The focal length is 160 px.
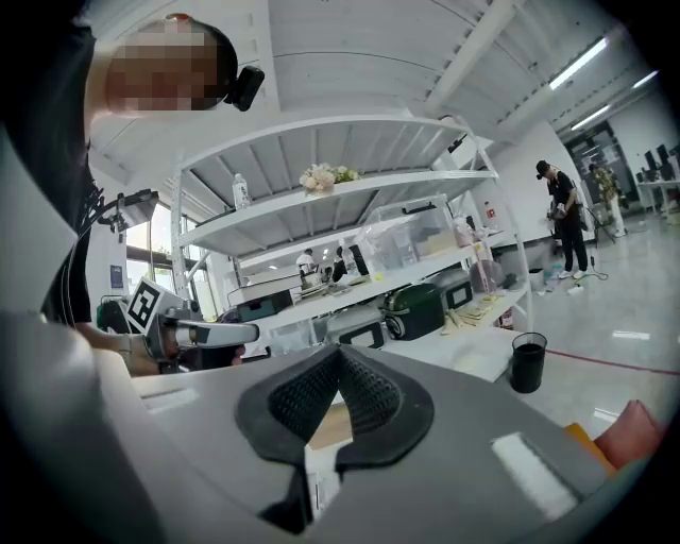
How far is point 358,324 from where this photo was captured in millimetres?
780

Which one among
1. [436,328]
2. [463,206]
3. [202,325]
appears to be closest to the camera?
[202,325]

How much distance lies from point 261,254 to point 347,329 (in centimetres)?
83.9

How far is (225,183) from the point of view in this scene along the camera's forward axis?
2.753ft

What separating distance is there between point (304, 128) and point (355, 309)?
38.39 inches

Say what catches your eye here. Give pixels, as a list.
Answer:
- seat (633, 422)
- cushion (582, 436)

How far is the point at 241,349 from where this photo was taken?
0.198 meters

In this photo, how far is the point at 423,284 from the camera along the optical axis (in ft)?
2.852

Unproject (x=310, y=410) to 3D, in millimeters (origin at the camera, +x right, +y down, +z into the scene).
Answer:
(-17, 80, 71)

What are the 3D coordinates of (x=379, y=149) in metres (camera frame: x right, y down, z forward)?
(0.282, -0.847, 0.990)

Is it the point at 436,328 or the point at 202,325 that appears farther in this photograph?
the point at 436,328

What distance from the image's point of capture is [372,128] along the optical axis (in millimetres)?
771

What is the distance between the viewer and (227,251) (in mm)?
901

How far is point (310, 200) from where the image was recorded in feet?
1.965

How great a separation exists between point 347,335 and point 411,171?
1.567 meters

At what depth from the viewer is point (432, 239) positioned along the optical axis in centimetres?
71.2

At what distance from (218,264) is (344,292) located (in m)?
6.341

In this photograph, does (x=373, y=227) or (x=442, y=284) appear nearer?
(x=373, y=227)
